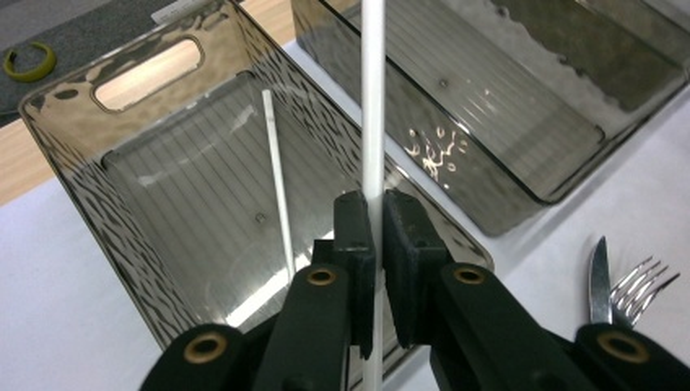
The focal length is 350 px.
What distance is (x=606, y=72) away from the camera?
271 millimetres

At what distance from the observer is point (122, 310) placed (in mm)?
241

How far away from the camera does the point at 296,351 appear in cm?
5.1

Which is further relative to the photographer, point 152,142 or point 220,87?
point 220,87

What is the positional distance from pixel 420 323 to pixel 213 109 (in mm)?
283

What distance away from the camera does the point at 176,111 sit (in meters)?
0.303

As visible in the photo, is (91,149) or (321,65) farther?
(321,65)

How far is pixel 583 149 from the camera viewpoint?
29.6cm

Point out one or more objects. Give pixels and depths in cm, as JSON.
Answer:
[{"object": "bin", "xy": [70, 181], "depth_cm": 20.4}]

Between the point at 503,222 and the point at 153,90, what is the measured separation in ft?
0.914

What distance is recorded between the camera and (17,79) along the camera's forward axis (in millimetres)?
1118

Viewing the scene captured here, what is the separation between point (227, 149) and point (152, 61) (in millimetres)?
82

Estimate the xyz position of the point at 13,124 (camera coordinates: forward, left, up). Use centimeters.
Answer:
(32.7, 30.8, 6.7)

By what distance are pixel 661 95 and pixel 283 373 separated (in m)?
0.312

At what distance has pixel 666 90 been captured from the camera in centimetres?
24.0

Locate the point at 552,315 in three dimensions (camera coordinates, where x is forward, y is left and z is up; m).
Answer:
(0.247, -0.146, -0.084)

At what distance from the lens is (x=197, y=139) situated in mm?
293

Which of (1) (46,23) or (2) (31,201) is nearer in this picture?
(2) (31,201)
